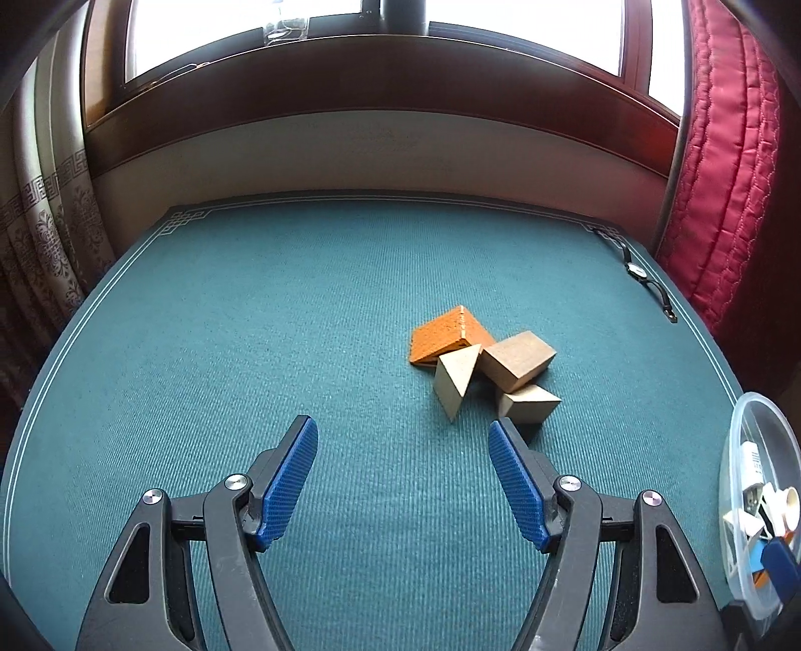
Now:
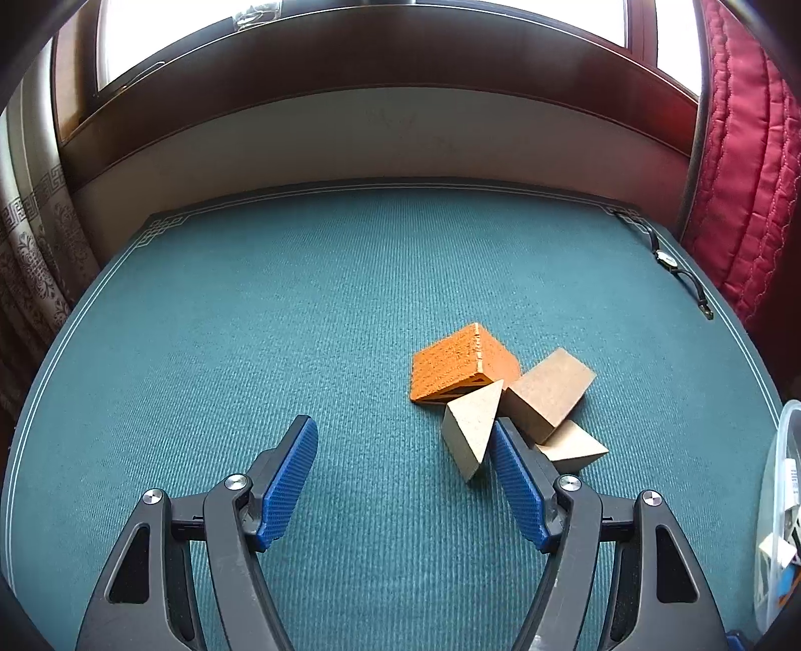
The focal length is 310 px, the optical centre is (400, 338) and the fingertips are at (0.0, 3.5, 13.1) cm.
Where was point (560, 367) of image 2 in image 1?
[526, 343]
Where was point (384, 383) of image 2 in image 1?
[389, 349]
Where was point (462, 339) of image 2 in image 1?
[451, 317]
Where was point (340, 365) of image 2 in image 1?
[355, 335]
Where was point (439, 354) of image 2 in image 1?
[433, 328]
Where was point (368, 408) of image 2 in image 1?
[377, 367]
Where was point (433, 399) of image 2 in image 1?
[427, 361]
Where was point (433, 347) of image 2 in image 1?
[428, 324]
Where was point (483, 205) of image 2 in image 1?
[474, 218]
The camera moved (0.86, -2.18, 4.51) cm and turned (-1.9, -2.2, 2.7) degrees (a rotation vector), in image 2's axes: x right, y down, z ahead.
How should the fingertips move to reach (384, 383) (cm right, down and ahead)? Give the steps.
In image 1: (389, 349)
Lens distortion: small
With the camera's turn undone = (389, 349) rotated by (1.9, 2.2, -2.7) degrees = (401, 339)
Disparity in y = 339 - 383 = -44 px
Pixels from centre = 339 - 338 = 1 px
Depth = (focal length * move down - pixels from centre * move ahead) / disparity = (310 * (-2.18) - 1 * 4.51) / (-44) = (-675.8 - 4.51) / (-44) = -680.31 / (-44) = 15.5 cm
Right of the camera = (x - centre x) * depth / focal length = (384 - 400) * 15.5 / 310 = -0.8 cm
Down from the camera = (y - centre y) * depth / focal length = (383 - 338) * 15.5 / 310 = 2.2 cm
Offset = (right, down, depth) - fingertips = (-0.8, 2.2, 15.5) - (0.0, 3.5, 13.1) = (-0.8, -1.3, 2.4) cm
Between the fingers? no
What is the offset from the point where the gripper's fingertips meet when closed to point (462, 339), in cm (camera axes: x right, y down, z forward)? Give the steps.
In image 1: (451, 317)
Lens distortion: small
With the camera's turn undone = (451, 317) rotated by (1.9, 2.2, -2.7) degrees = (462, 304)
Disparity in y = 304 - 339 = -35 px
Pixels from centre = 304 - 338 = -34 px
Depth = (focal length * move down - pixels from centre * move ahead) / disparity = (310 * (-2.18) - (-34) * 4.51) / (-35) = (-675.8 - (-153.34)) / (-35) = -522.46 / (-35) = 14.9 cm
Right of the camera = (x - centre x) * depth / focal length = (462 - 400) * 14.9 / 310 = 3.0 cm
Down from the camera = (y - centre y) * depth / focal length = (339 - 338) * 14.9 / 310 = 0.0 cm
Offset = (right, down, depth) - fingertips = (3.0, 0.0, 14.9) - (0.0, 3.5, 13.1) = (3.0, -3.5, 1.8) cm
Between the fingers? no
